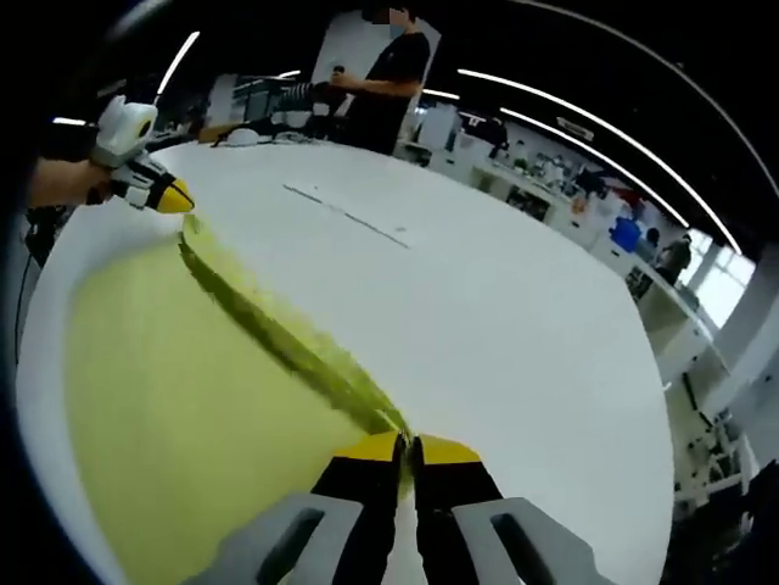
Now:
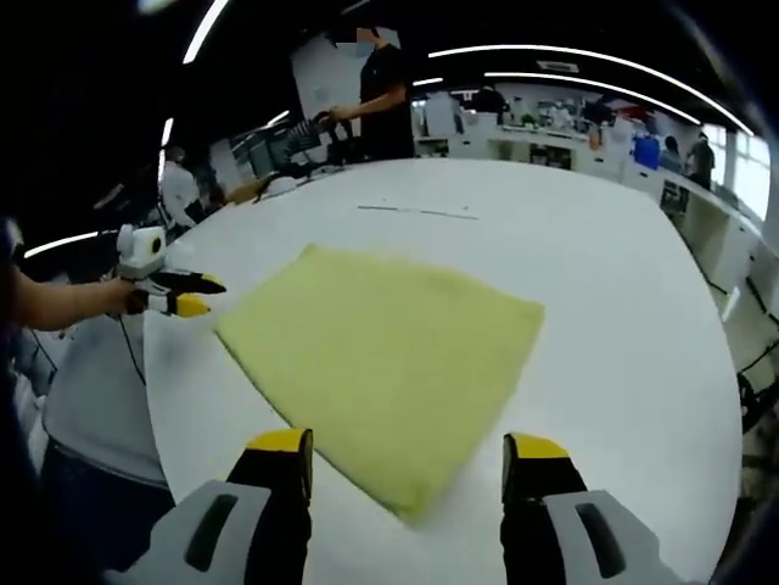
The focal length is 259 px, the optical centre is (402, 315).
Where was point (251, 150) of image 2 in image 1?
[251, 95]
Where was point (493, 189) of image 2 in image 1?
[451, 217]
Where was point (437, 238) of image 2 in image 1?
[342, 260]
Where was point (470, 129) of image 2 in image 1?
[459, 151]
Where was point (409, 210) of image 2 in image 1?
[336, 209]
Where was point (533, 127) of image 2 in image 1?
[522, 172]
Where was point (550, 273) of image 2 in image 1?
[479, 372]
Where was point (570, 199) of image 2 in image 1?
[539, 259]
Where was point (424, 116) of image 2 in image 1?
[421, 122]
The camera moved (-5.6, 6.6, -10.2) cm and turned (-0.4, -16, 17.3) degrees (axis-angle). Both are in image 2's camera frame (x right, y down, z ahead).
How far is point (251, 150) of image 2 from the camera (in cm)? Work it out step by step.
Match in image 1: (251, 95)
Lens distortion: too large to triangulate
Depth ≈ 369.3 cm
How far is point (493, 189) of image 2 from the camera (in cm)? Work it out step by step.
Match in image 1: (451, 217)
Lens distortion: too large to triangulate
Depth ≈ 52.5 cm
